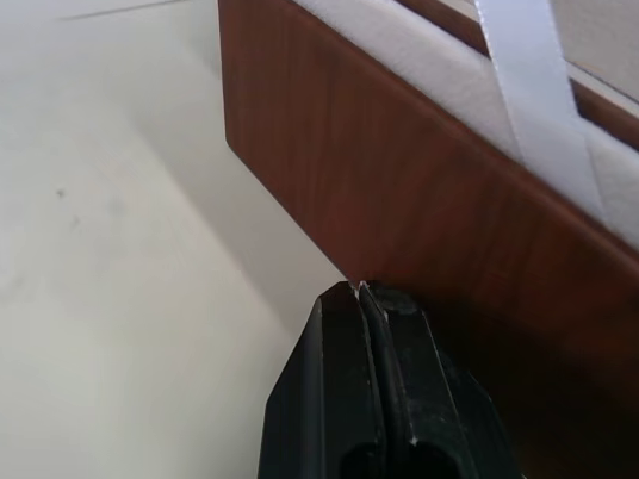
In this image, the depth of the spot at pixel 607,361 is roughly 6 centimetres.
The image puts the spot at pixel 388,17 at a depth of 7 centimetres.
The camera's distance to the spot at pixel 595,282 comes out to 6 centimetres.
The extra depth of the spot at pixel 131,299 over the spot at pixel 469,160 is 4 centimetres.
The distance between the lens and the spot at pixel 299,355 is 7 centimetres.
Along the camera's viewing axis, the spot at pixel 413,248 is 8 centimetres out.
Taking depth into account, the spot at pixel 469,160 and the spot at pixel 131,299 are 8 centimetres apart.
